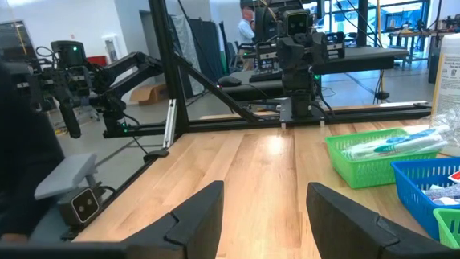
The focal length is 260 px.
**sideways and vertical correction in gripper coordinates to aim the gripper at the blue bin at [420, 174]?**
24.0 cm right, 11.3 cm down.

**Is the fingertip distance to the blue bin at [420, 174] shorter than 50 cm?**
Yes.

